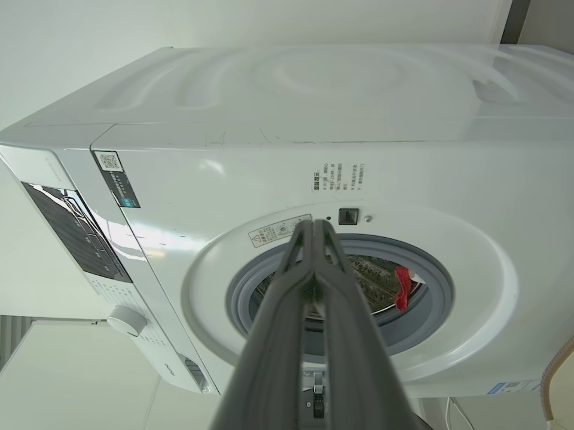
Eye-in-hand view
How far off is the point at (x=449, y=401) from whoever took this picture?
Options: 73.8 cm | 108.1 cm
108.1 cm
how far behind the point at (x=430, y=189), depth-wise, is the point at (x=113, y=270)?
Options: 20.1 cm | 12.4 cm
12.4 cm
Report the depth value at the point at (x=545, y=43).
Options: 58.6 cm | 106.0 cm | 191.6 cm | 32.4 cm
58.6 cm
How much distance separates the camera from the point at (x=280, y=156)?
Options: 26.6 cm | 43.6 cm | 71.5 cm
26.6 cm
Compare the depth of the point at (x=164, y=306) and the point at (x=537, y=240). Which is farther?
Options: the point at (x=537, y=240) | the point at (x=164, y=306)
the point at (x=164, y=306)
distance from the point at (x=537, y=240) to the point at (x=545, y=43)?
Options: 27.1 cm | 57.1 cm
57.1 cm
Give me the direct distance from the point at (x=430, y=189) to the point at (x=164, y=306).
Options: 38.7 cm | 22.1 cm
38.7 cm
